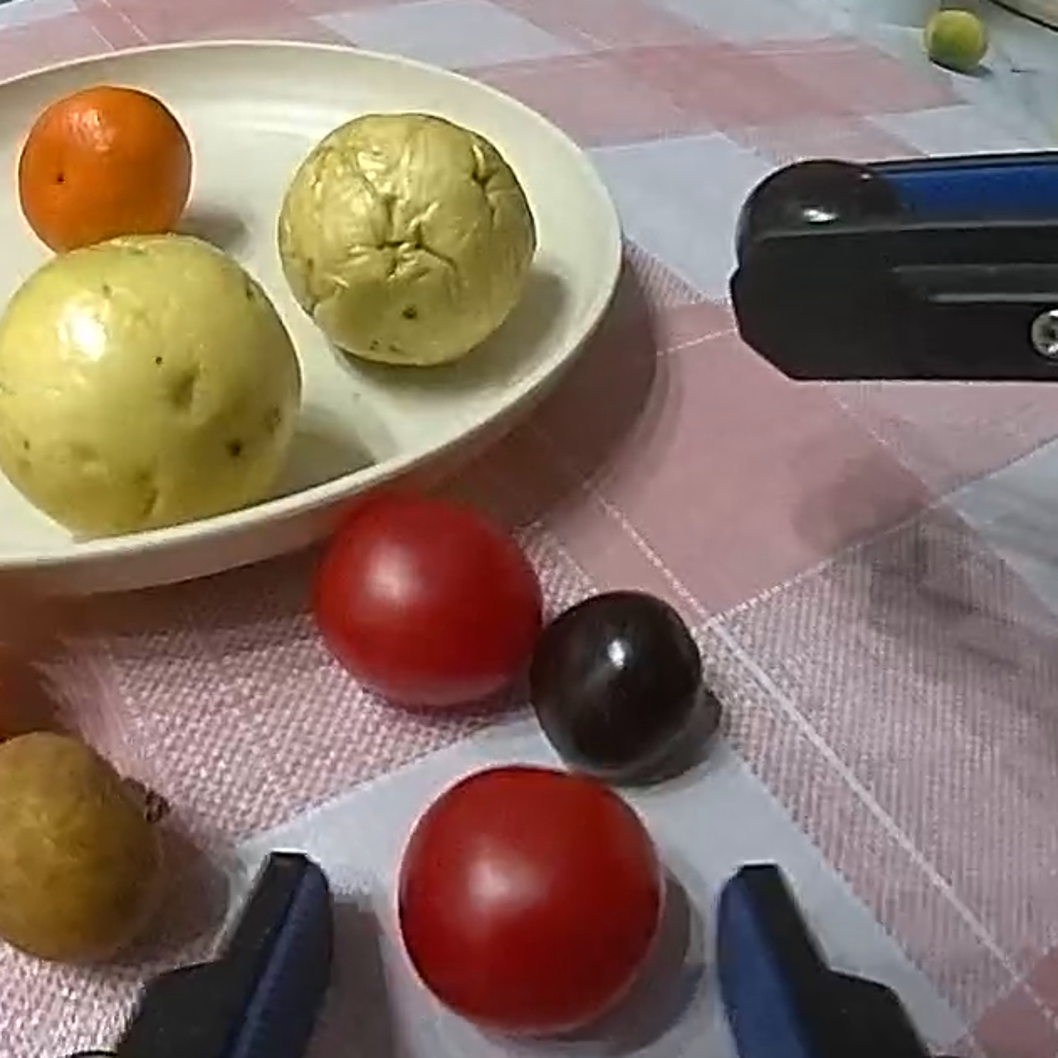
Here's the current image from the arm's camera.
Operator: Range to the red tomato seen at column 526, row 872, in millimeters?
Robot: 111 millimeters.
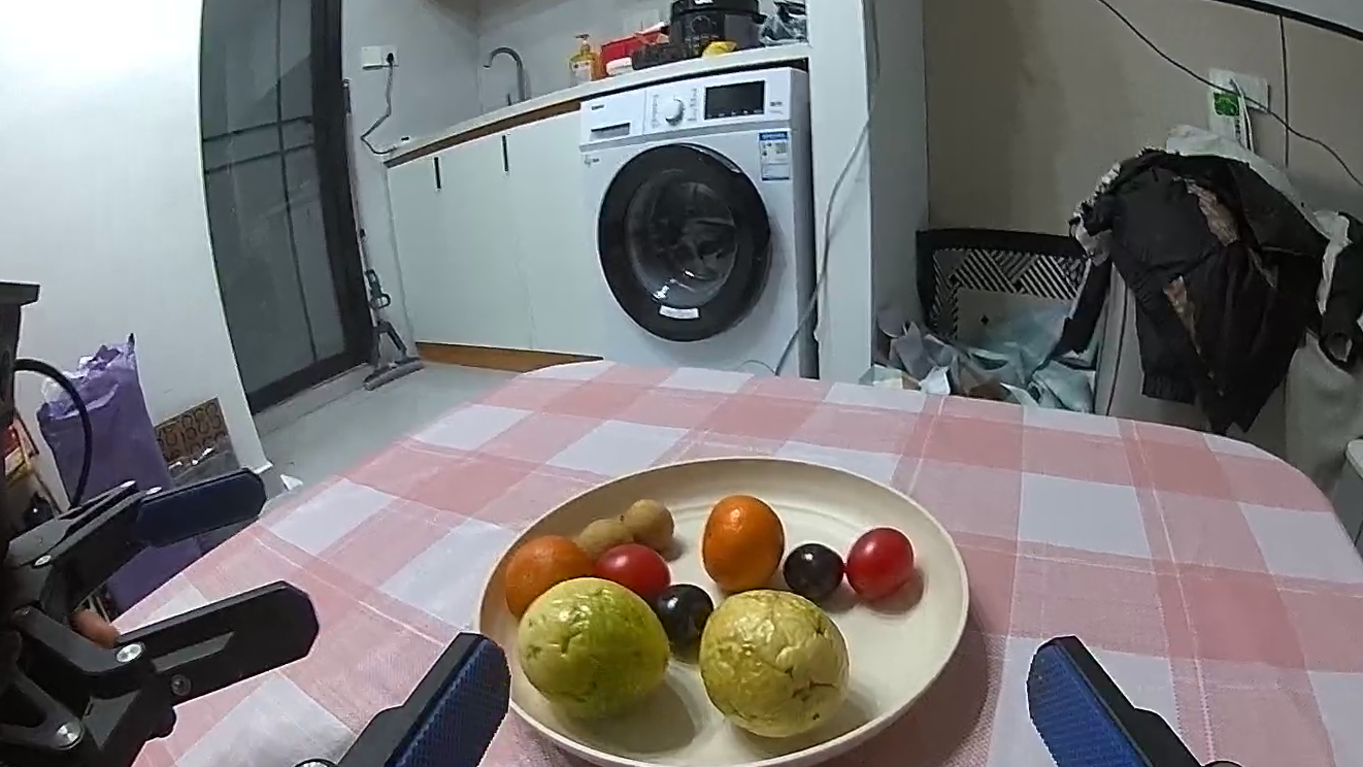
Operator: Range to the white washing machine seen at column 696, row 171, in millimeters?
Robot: 1333 millimeters.
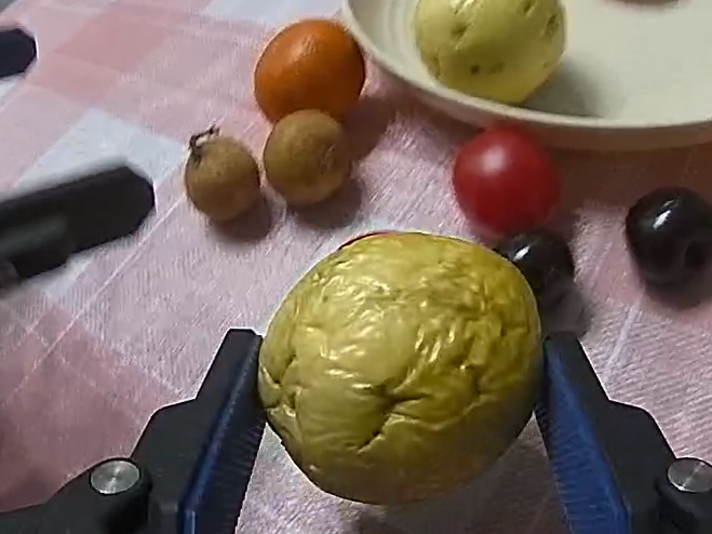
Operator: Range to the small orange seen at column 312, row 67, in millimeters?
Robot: 209 millimeters.
